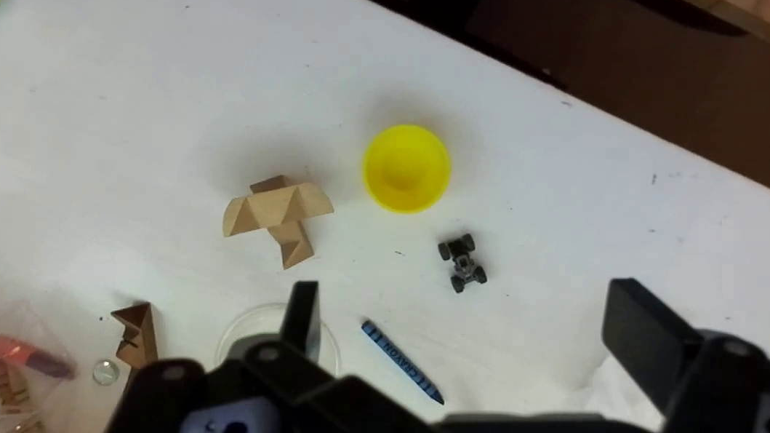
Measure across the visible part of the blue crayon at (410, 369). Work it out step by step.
True size ≈ 8.3 cm
Opposite edges: (364, 322), (443, 402)
Apparent size = √((443 - 364)² + (402 - 322)²) = 112 px
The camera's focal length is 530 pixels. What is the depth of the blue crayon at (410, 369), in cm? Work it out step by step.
Depth = focal length × true size / apparent size = 530 × 8.3 / 112 = 39.3 cm
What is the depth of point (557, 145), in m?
0.382
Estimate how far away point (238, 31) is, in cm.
38.0
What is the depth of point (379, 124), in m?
0.383
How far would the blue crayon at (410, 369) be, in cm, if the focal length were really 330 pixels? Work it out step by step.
Depth = focal length × true size / apparent size = 330 × 8.3 / 112 = 24.5 cm
